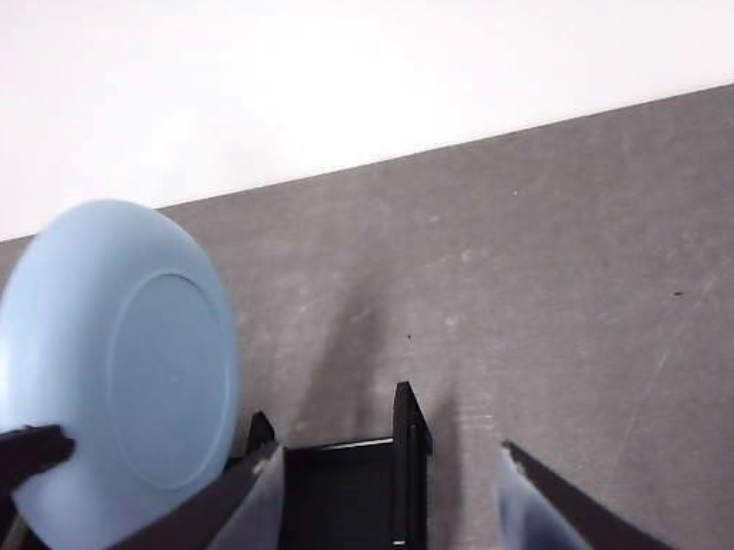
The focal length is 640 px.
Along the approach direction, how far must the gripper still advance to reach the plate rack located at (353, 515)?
26.9 cm
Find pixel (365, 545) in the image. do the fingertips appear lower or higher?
higher
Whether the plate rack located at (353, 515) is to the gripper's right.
no
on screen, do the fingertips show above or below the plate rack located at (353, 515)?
above
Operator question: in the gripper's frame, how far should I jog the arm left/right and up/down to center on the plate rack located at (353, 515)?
left by 2.6 cm / down by 21.6 cm
